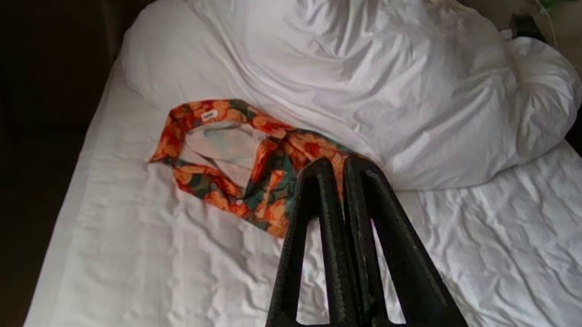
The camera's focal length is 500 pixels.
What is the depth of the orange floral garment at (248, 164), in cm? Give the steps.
True size ≈ 20.5 cm
Edge pixels: (226, 210), (272, 117)
Size in pixels = √((272 − 226)² + (210 − 117)²) = 104 px
Depth = focal length × true size / size in pixels = 500 × 20.5 / 104 = 98.6 cm
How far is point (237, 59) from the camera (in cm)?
107.7
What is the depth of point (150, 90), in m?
1.159
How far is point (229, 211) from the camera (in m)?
0.957
